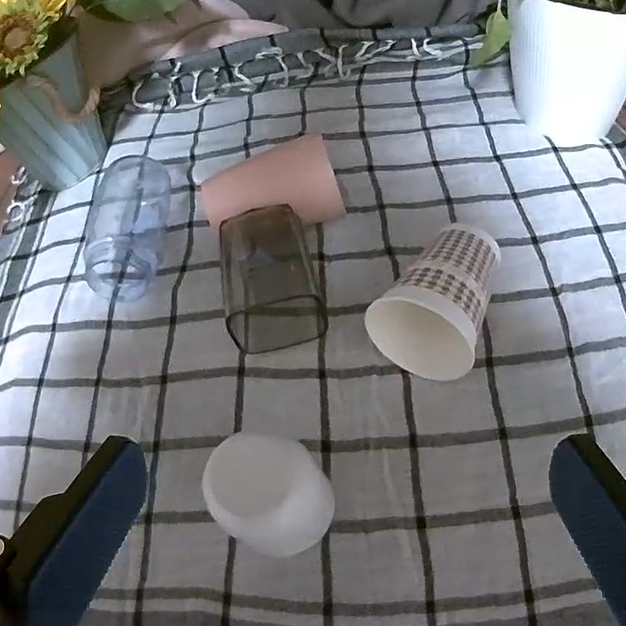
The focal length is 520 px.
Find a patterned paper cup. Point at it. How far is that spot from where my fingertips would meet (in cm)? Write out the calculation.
Where the fingertips would meet: pixel (351, 437), depth ≈ 12.9 cm
Patterned paper cup: pixel (425, 321), depth ≈ 32.1 cm
Ahead = object depth - fingertip depth = 32.1 - 12.9 = 19.2 cm
Right of the fingertips ≈ 4.8 cm
Down from the fingertips ≈ -2.0 cm
Total distance = √(ahead² + right² + down²) = √(19.2² + 4.8² + (-2.0)²) = 19.9 cm
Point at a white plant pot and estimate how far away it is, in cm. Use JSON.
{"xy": [574, 56], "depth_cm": 38.9}
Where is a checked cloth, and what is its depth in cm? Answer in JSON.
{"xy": [621, 328], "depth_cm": 34.7}
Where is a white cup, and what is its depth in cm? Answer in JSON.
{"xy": [266, 492], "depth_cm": 24.9}
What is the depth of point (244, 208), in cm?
39.4
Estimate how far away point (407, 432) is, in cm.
32.6
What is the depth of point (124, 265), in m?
0.40
